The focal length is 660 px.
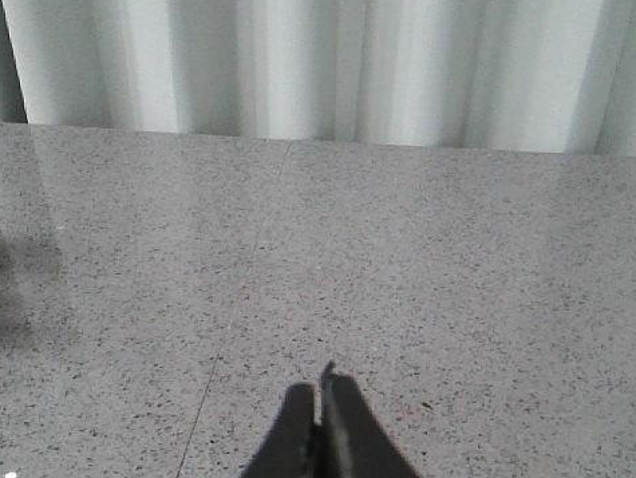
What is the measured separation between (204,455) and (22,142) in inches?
17.45

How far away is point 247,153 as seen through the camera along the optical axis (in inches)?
25.29

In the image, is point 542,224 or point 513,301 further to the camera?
point 542,224

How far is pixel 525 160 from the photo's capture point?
2.109 ft

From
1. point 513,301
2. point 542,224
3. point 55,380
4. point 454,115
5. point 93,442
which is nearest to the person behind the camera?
point 93,442

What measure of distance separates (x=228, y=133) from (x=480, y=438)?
0.460 m

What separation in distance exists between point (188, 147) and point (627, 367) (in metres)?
0.434

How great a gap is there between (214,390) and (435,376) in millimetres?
127

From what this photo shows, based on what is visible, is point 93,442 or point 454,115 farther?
point 454,115

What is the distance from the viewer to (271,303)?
436mm

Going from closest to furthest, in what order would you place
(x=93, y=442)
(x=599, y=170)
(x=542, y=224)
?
(x=93, y=442)
(x=542, y=224)
(x=599, y=170)

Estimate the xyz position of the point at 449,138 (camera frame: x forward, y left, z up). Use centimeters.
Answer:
(67.6, -13.4, 10.2)

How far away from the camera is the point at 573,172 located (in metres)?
0.622

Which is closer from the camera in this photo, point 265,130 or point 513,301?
point 513,301

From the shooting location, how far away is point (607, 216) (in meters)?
0.550

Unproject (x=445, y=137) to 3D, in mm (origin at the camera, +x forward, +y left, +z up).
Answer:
(673, -129, 103)

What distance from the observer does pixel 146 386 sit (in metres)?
0.369

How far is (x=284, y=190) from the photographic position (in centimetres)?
57.5

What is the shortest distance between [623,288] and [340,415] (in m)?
0.420

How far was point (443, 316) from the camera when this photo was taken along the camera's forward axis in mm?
430

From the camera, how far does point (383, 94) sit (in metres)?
0.660

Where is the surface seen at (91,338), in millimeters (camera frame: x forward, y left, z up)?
(403, 138, -61)

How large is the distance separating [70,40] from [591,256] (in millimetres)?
526
